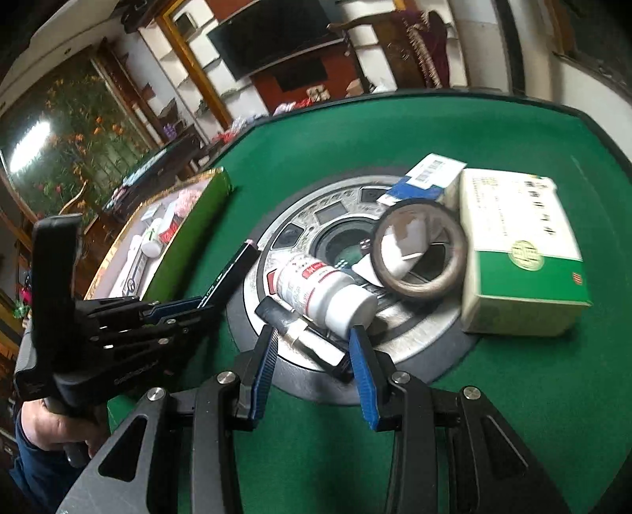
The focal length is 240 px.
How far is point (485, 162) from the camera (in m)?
0.193
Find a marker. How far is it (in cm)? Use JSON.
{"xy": [233, 273], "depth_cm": 21.4}
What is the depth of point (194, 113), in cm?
234.8
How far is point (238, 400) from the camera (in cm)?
7.0
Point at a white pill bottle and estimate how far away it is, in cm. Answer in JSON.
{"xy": [323, 293], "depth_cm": 13.0}
